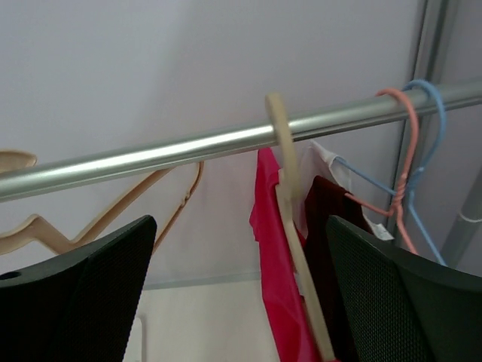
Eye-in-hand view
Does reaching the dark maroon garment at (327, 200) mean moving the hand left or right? It's right for the dark maroon garment at (327, 200).
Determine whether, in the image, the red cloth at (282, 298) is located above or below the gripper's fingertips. In the image, the red cloth at (282, 298) is below the gripper's fingertips.
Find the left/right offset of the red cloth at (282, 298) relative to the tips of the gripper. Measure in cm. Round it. 6 cm right, approximately.
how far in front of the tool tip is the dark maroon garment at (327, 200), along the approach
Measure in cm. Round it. Looks like 15 cm.
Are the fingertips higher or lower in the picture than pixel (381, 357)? In the picture, the fingertips appear higher than pixel (381, 357).
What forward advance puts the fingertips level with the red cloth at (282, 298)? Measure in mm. The red cloth at (282, 298) is 63 mm ahead.
